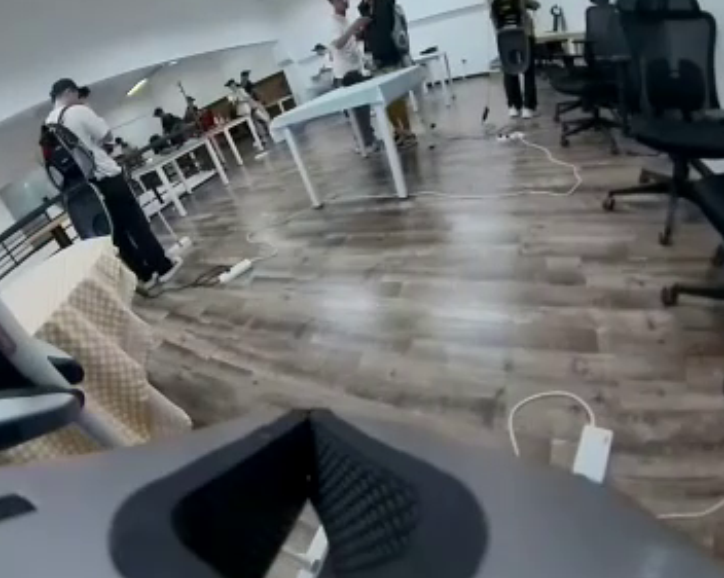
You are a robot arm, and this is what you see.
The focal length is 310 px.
which one closer to camera, point (x=564, y=334) or point (x=274, y=323)?

Point (x=564, y=334) is in front.

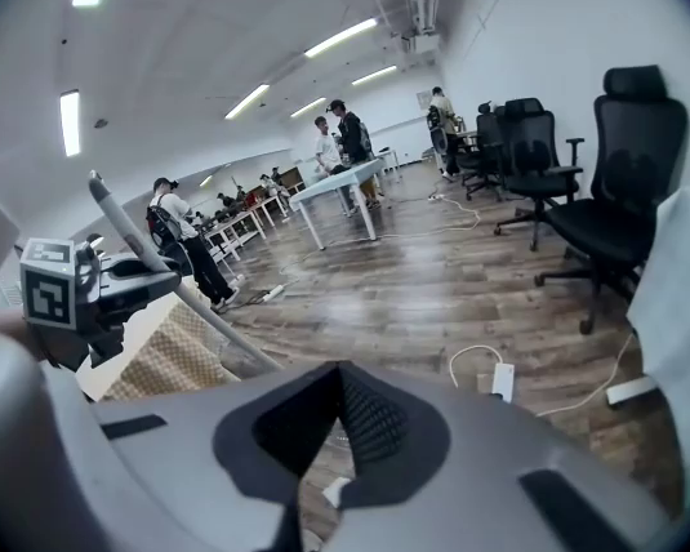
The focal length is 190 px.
which one closer to camera, point (x=355, y=427) or point (x=373, y=221)?

Point (x=355, y=427) is in front.

